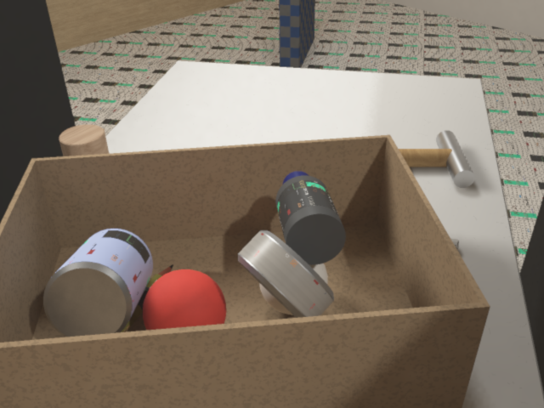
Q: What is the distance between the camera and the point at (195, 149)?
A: Close to 23.6 inches.
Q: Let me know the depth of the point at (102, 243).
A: The camera is 20.3 inches from the point at (102, 243).
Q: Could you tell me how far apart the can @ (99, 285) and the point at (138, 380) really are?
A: Roughly 3.7 inches in a straight line.
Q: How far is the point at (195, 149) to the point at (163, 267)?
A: Roughly 5.3 inches.
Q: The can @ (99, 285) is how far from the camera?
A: Somewhere near 18.4 inches.
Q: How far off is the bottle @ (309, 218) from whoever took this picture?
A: Roughly 18.8 inches from the viewpoint.
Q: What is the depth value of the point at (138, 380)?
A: Approximately 16.3 inches.
